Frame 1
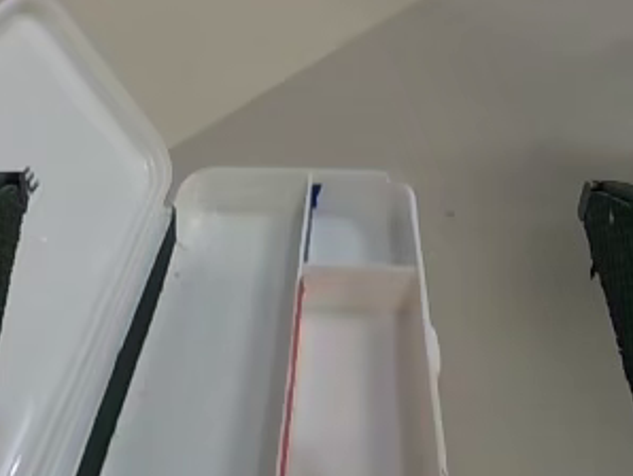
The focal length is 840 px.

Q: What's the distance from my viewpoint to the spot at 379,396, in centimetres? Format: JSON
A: {"value_cm": 23}
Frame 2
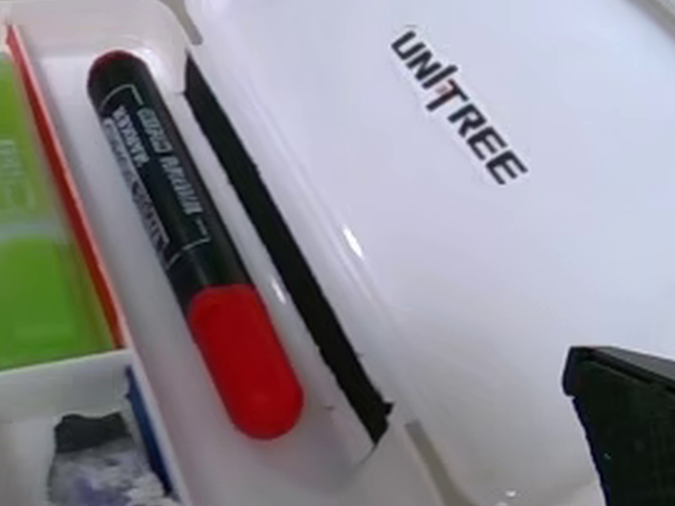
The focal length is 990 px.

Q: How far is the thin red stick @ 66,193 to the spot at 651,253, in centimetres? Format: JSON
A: {"value_cm": 13}
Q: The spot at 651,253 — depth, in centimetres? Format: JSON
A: {"value_cm": 19}
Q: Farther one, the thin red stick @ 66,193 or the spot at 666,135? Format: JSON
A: {"value": "thin red stick @ 66,193"}
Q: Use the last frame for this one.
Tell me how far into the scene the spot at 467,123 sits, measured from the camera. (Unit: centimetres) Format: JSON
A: {"value_cm": 23}
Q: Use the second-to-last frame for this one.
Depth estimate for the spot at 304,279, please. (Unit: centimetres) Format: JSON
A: {"value_cm": 25}
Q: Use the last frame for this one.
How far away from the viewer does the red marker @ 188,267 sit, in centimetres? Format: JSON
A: {"value_cm": 23}
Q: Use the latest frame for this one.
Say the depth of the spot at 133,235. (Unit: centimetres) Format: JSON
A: {"value_cm": 25}
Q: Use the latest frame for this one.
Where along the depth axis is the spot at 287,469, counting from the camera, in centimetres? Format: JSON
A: {"value_cm": 21}
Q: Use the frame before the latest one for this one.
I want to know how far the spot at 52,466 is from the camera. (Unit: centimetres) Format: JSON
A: {"value_cm": 20}
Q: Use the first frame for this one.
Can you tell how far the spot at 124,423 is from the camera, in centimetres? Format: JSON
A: {"value_cm": 22}
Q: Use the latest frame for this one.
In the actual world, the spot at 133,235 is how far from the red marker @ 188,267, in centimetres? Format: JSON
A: {"value_cm": 3}
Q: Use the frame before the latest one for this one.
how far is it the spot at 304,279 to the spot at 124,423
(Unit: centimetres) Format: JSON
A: {"value_cm": 7}
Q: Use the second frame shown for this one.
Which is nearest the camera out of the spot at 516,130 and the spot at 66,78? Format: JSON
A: {"value": "spot at 516,130"}
